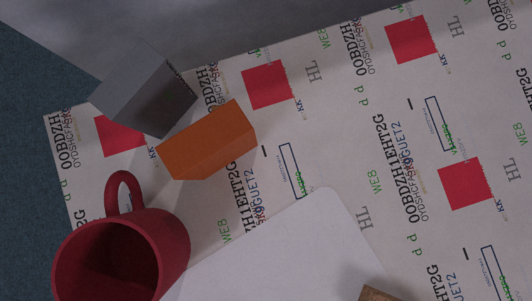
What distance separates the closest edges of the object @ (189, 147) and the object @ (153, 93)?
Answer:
3.4 centimeters
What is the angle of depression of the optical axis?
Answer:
85°
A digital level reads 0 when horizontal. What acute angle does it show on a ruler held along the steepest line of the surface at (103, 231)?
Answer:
90°
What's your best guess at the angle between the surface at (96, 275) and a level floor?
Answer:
90°
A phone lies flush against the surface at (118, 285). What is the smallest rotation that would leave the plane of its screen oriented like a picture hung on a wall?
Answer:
0°
